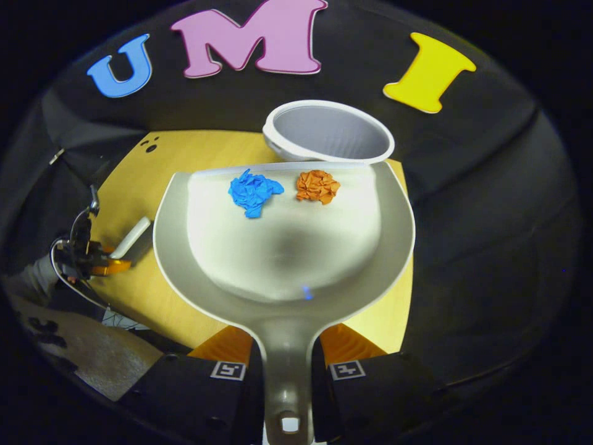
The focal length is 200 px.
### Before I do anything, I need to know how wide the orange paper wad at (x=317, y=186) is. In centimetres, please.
3.9 cm

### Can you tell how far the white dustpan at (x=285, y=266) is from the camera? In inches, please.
6.4 in

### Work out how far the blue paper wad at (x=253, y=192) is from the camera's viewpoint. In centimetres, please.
17.2 cm

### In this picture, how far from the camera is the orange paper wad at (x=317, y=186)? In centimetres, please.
17.0 cm

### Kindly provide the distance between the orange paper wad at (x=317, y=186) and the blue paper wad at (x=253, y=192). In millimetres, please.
57 mm

